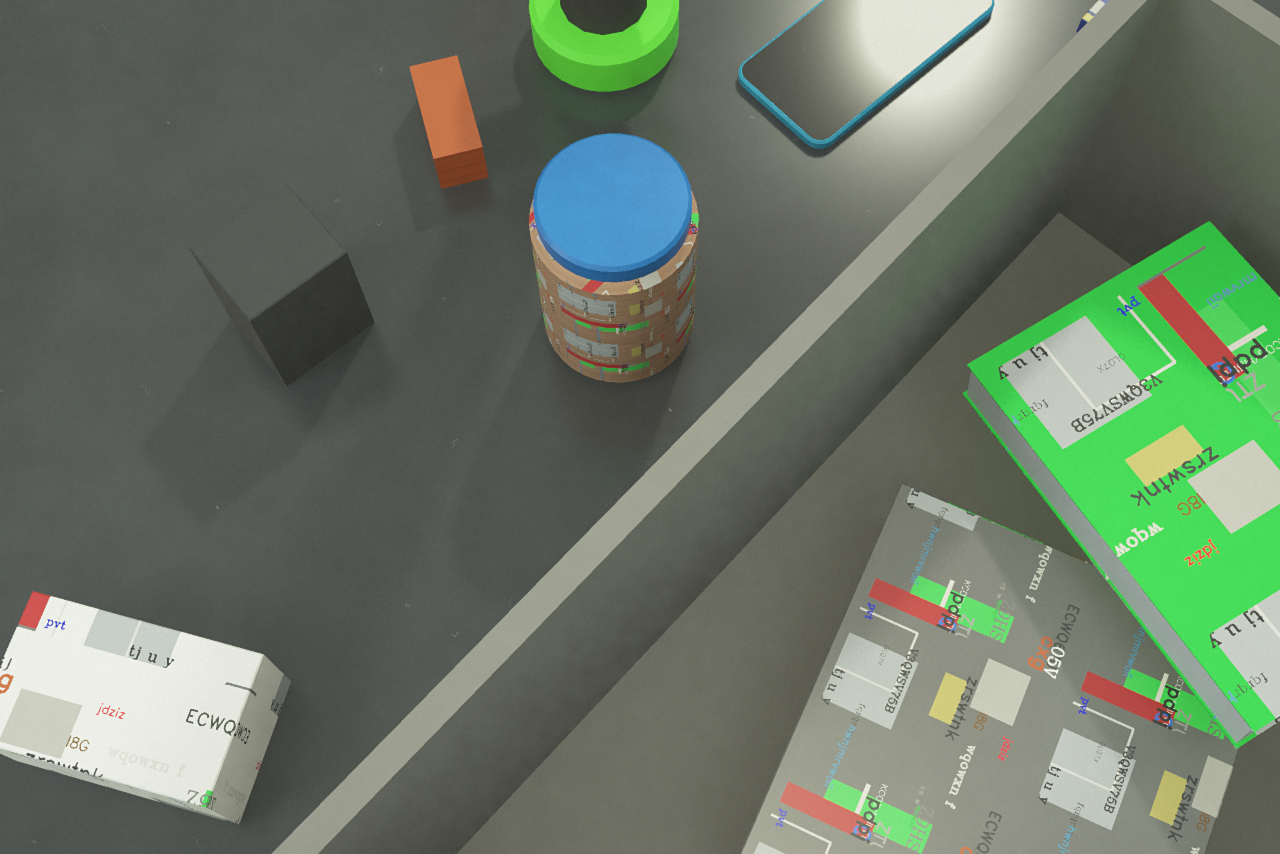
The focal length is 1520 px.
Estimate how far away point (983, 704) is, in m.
0.74
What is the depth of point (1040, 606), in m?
0.76
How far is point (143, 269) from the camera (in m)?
0.90
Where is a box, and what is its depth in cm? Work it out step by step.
Location: (137, 706)
Edges: (112, 787), (159, 626)
Size in the image = √((159 - 112)² + (787 - 626)²) = 168 px
Real size ≈ 8.0 cm
Distance = focal length × real size / size in the image = 1520 × 8.0 / 168 = 72.4 cm
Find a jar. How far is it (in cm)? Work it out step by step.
Location: (615, 256)
Edges: (534, 257), (696, 257)
Size in the image = 696 - 534 = 162 px
Real size ≈ 8.2 cm
Distance = focal length × real size / size in the image = 1520 × 8.2 / 162 = 76.9 cm
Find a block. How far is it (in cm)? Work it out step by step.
Location: (449, 122)
Edges: (433, 61), (465, 182)
Size in the image = √((465 - 433)² + (182 - 61)²) = 125 px
Real size ≈ 7.5 cm
Distance = focal length × real size / size in the image = 1520 × 7.5 / 125 = 91.2 cm
